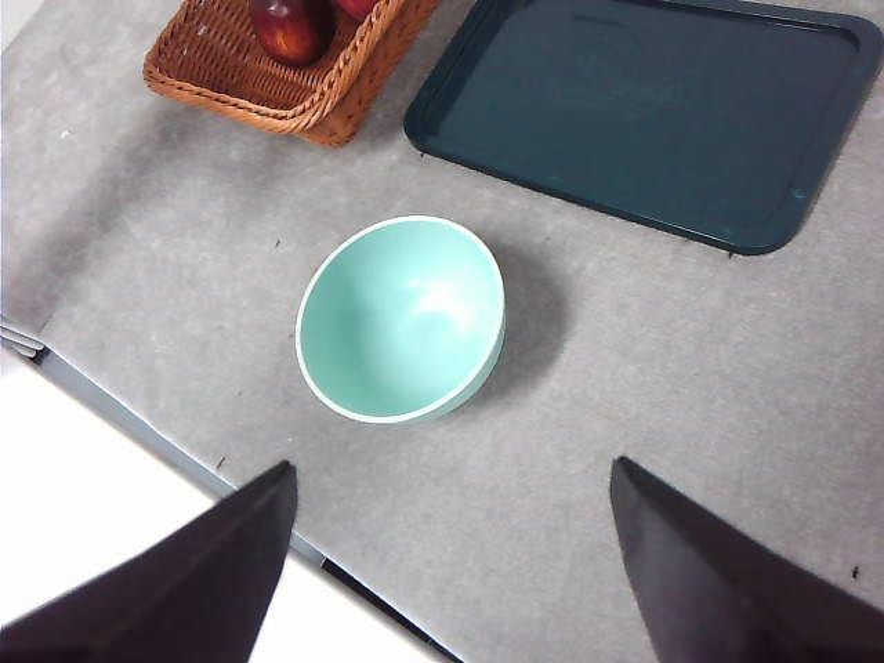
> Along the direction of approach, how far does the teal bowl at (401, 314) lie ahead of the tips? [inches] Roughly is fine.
about 10 in
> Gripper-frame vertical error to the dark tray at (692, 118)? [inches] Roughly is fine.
up 2 in
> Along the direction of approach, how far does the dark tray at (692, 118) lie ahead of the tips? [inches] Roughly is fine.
about 12 in
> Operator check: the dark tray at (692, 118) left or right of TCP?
right
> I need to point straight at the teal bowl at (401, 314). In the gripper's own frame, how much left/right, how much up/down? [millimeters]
left 33 mm / down 61 mm
